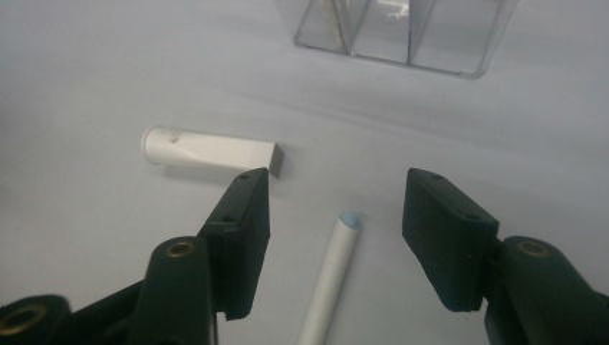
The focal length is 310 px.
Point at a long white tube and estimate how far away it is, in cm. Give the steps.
Position in the image: (331, 276)
Edges: (319, 276), (343, 284)
Size in pixels = √((343 − 319)² + (284 − 276)²) = 25 px
Physical size ≈ 1.3 cm
Distance = focal length × physical size ÷ size in pixels = 310 × 1.3 ÷ 25 = 16.1 cm
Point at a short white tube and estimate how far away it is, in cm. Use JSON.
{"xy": [210, 153], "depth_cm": 18.4}
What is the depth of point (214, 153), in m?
0.184
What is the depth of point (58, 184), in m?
0.240
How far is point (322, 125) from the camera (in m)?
0.196
